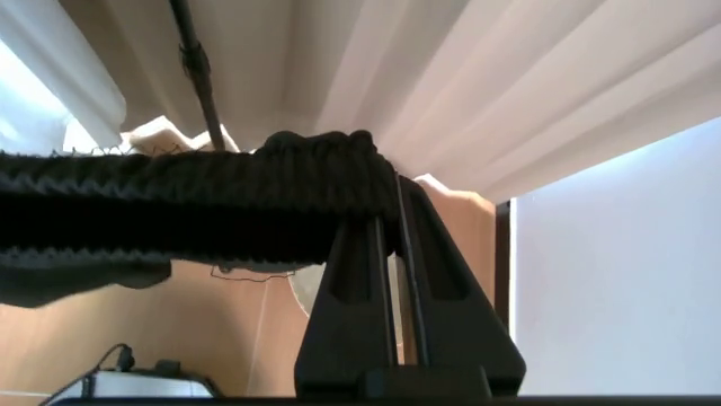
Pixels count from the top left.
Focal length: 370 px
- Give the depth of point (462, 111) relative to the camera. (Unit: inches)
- 35.3 inches
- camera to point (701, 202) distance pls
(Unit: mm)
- 773 millimetres
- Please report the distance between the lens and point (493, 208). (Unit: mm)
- 1536 millimetres
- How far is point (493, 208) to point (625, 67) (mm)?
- 894 millimetres
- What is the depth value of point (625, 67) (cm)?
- 68.9 centimetres
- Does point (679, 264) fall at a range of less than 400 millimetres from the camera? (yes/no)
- no
